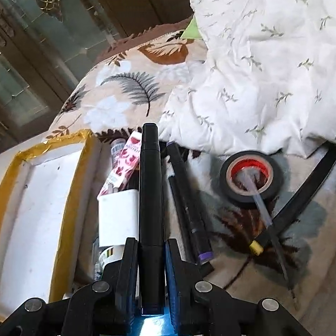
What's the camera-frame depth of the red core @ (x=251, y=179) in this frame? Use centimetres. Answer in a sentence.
The estimated depth of the red core @ (x=251, y=179) from the camera is 21.5 cm.

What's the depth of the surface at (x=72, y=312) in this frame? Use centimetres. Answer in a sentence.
The estimated depth of the surface at (x=72, y=312) from the camera is 5.7 cm.

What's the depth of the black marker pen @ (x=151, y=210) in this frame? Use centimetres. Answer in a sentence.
The estimated depth of the black marker pen @ (x=151, y=210) from the camera is 12.5 cm.

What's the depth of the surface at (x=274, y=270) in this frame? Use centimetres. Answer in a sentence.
The estimated depth of the surface at (x=274, y=270) from the camera is 15.3 cm.

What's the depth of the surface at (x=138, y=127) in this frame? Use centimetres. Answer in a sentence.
The estimated depth of the surface at (x=138, y=127) from the camera is 33.2 cm.

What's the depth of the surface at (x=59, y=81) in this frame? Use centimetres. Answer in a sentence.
The estimated depth of the surface at (x=59, y=81) from the camera is 125.6 cm.

